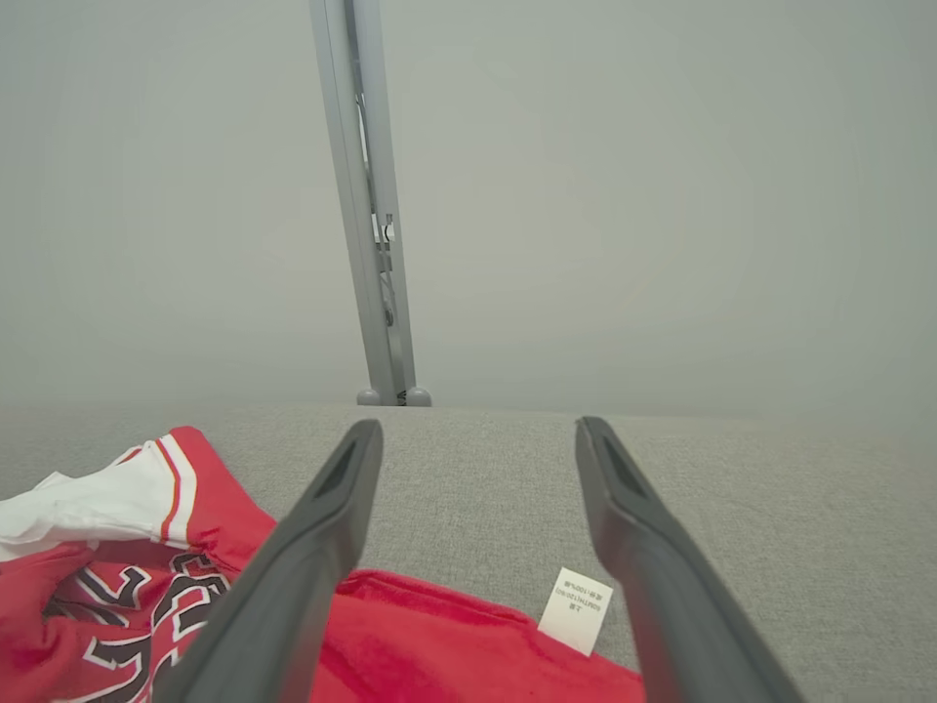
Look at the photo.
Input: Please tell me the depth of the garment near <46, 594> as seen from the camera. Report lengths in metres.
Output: 0.207
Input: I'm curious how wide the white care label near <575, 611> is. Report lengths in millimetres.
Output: 25
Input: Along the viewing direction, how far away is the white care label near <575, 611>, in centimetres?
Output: 21.8
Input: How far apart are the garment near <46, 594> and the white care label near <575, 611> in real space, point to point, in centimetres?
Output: 23.6
